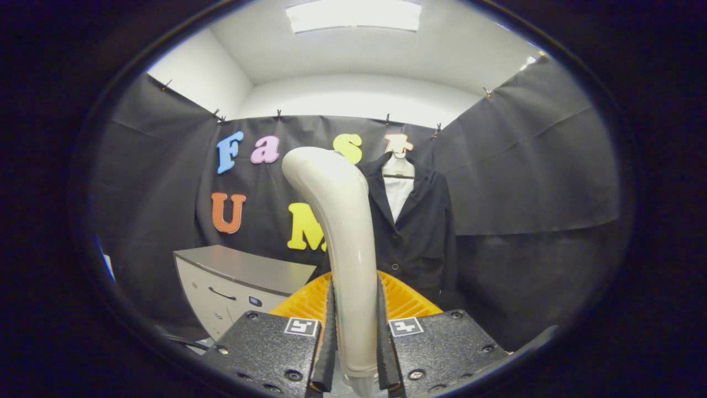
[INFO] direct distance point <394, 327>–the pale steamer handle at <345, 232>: 2.9 in
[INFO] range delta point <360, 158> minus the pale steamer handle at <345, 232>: 36.8 in
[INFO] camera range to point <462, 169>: 31.9 in
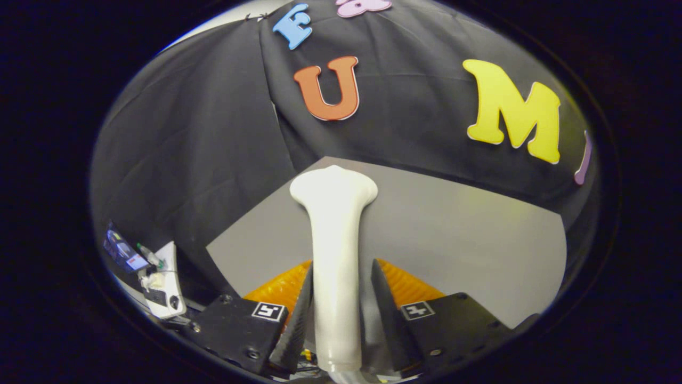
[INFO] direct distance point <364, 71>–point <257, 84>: 19.8 in
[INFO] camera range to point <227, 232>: 7.3 in
